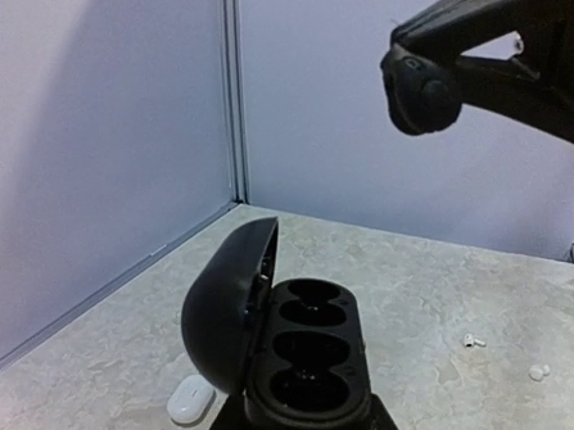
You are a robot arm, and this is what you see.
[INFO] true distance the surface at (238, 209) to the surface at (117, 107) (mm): 365
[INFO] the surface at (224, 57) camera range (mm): 884
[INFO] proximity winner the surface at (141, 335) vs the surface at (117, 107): surface at (141, 335)
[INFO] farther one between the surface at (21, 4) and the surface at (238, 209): surface at (238, 209)
